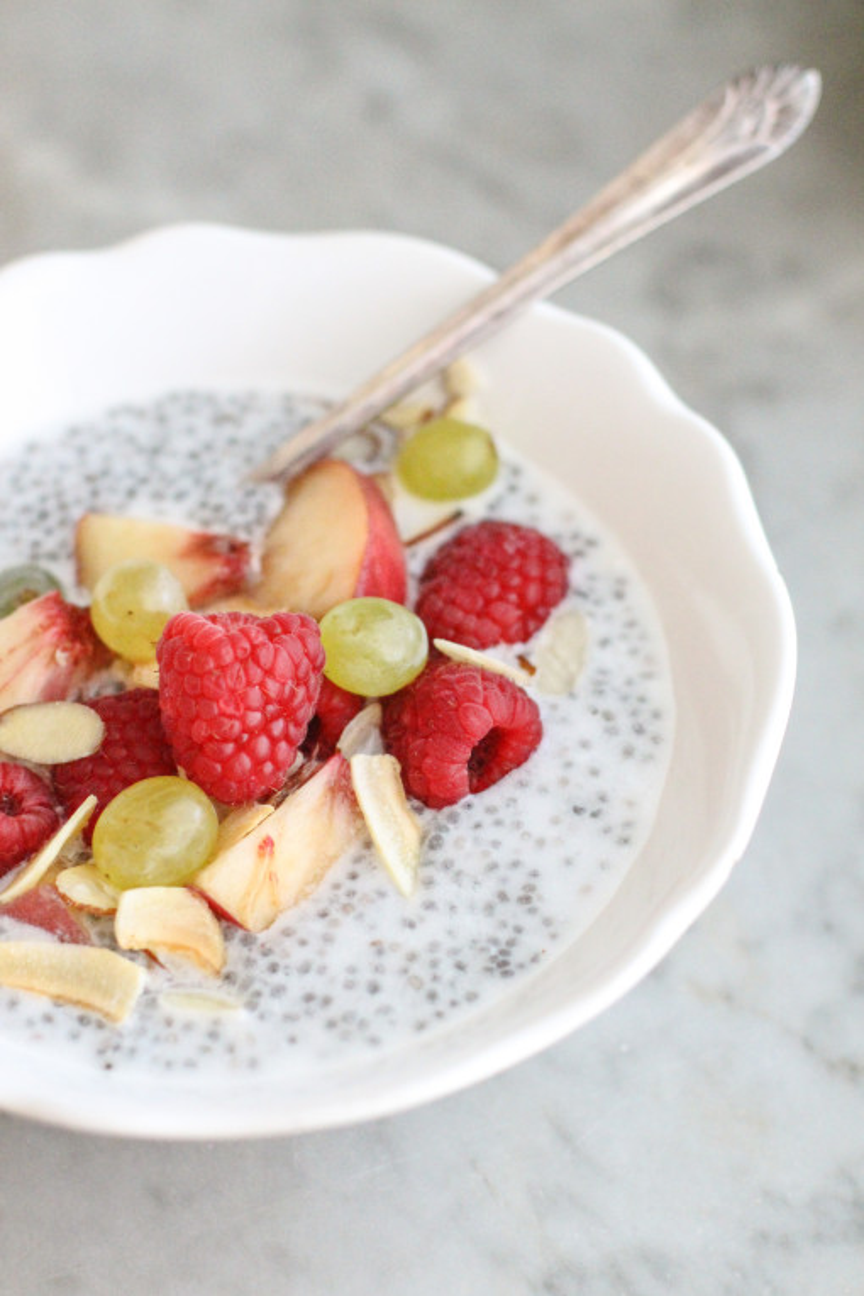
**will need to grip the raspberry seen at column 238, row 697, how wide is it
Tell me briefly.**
roughly 0.8 inches

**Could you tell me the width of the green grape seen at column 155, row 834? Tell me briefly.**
Just about 0.6 inches.

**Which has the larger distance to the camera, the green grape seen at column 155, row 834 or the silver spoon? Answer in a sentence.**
I'd go with the silver spoon.

